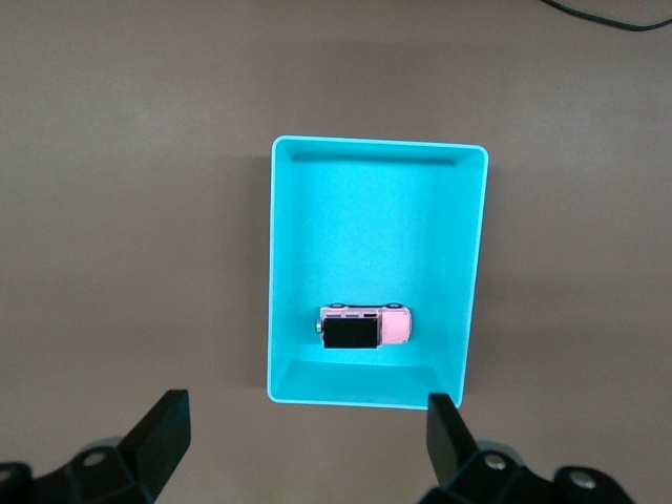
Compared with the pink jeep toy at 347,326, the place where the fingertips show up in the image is lower.
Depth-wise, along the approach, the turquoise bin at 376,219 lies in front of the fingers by 41.0 cm.
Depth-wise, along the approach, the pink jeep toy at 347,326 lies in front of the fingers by 36.5 cm.
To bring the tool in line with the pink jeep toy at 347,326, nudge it right.
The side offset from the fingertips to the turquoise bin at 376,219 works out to 6.7 cm to the right.
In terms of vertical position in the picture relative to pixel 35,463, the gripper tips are further up.
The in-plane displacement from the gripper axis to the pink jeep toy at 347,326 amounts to 2.5 cm to the right and 7.8 cm down.
